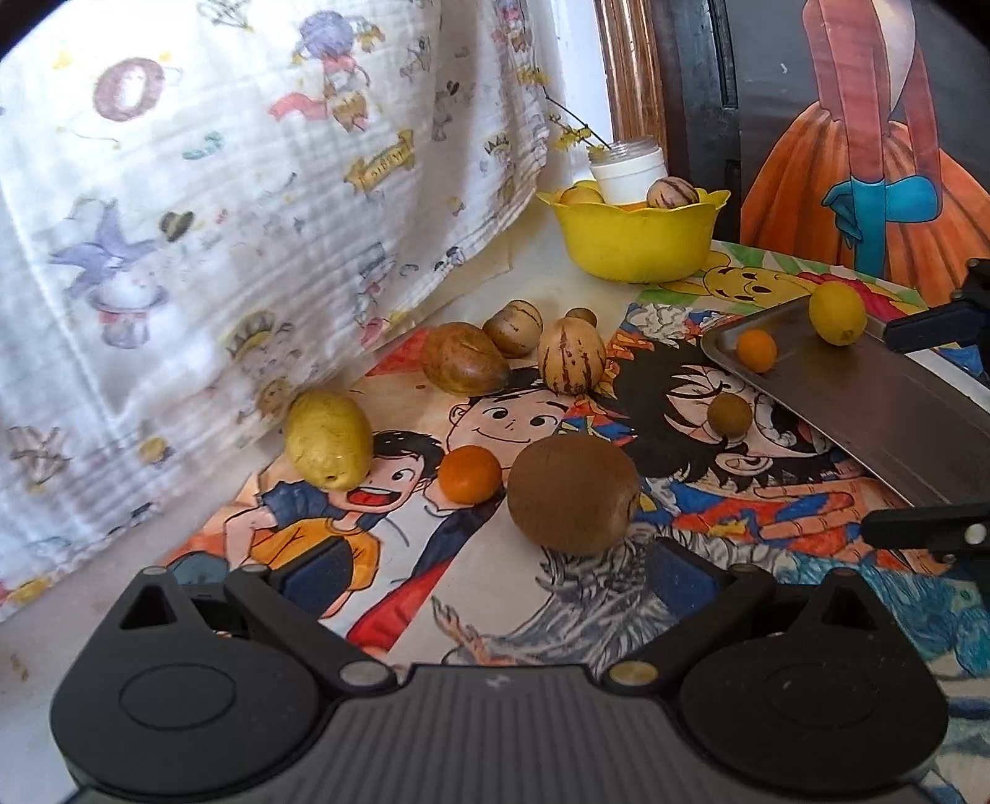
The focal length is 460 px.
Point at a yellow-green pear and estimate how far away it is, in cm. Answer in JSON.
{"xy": [328, 440], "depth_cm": 23.8}
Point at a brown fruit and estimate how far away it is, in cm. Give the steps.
Pixel: (464, 359)
Opposite edges: (423, 343), (508, 379)
Size in the image = √((508 − 423)² + (379 − 343)²) = 92 px
Actual size ≈ 6.6 cm
Distance = focal length × actual size / size in the image = 460 × 6.6 / 92 = 33.0 cm
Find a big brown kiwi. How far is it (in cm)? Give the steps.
Pixel: (573, 493)
Opposite edges: (508, 478), (635, 508)
Size in the image = √((635 − 508)² + (508 − 478)²) = 130 px
Actual size ≈ 5.9 cm
Distance = focal length × actual size / size in the image = 460 × 5.9 / 130 = 20.9 cm
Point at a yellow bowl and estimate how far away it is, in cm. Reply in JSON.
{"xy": [632, 239], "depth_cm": 41.8}
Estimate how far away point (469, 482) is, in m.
0.237
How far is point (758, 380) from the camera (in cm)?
28.8
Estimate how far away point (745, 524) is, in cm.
20.6
